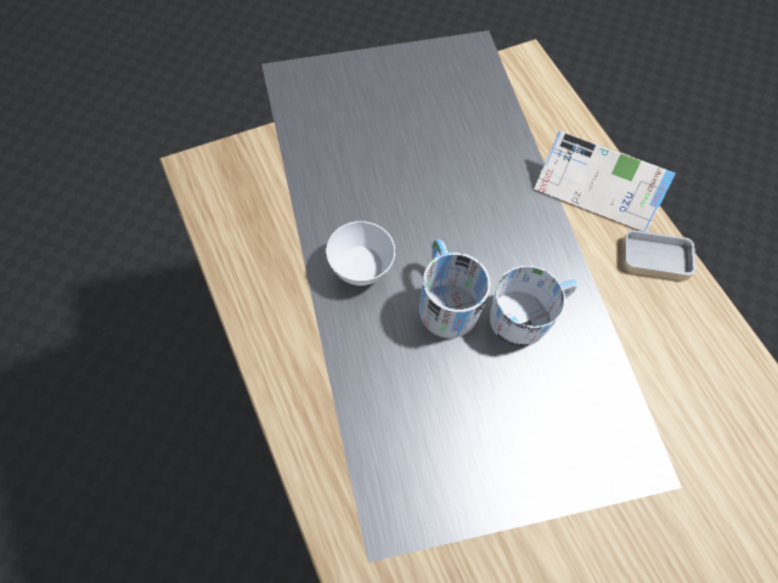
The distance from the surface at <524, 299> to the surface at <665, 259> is 192 mm.
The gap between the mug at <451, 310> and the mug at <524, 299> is 9 mm.
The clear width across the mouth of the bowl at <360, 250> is 78 mm.
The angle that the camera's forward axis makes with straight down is 27 deg.
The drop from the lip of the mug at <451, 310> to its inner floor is 69 mm.
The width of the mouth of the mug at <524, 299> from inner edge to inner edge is 74 mm.
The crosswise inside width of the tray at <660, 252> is 48 mm.
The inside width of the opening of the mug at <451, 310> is 68 mm.
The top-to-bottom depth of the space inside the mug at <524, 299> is 56 mm.
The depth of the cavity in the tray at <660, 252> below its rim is 13 mm.
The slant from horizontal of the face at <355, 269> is 0 deg.
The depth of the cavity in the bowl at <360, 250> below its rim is 35 mm.
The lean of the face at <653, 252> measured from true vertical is 90 deg.
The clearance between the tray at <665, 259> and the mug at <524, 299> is 87 mm.
